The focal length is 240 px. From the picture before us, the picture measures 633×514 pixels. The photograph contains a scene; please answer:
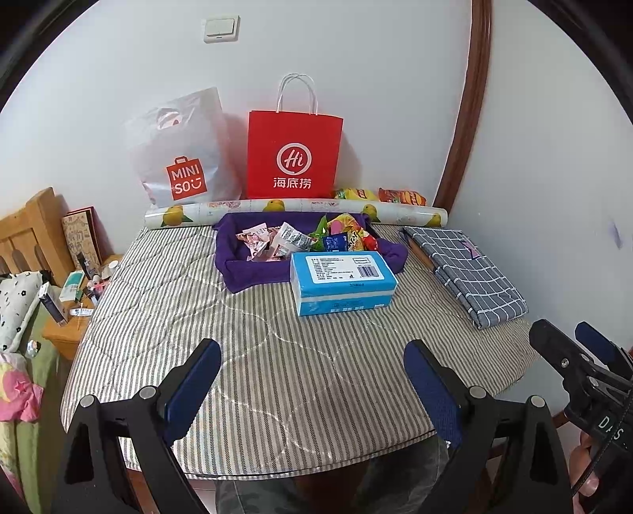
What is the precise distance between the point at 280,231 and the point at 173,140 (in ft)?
1.090

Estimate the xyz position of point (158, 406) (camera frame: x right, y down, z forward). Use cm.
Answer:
(-5.2, 4.4, 6.1)

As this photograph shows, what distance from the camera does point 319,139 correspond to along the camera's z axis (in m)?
0.521

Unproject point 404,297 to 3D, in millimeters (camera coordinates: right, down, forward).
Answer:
(167, 42, 421)

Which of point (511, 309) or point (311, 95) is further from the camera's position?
point (311, 95)

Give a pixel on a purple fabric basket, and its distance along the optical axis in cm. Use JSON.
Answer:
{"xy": [253, 273], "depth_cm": 39.6}

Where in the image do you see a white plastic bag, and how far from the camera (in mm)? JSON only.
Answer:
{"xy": [181, 158], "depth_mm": 448}

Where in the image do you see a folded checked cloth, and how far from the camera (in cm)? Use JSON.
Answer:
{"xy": [467, 268], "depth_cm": 49.5}

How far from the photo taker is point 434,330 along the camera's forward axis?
1.188 feet

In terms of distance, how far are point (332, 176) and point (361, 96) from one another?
0.272 meters

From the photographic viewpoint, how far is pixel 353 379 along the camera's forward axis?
28.8 centimetres

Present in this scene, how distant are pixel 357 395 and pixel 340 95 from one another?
2.299 ft

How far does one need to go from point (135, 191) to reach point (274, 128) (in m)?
0.481

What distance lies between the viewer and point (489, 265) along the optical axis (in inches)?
20.37

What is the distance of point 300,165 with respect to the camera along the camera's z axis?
1.829 ft

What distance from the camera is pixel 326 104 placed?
55.1 centimetres

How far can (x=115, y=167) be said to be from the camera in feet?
1.648

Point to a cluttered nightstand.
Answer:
(73,321)

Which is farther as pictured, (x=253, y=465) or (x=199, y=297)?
(x=199, y=297)

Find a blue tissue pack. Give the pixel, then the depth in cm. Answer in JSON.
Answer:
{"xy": [342, 280], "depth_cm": 34.9}

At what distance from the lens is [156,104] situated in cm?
43.0

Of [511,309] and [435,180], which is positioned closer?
[511,309]

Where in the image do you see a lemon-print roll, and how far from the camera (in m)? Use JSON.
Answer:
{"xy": [316, 205], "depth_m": 0.580}
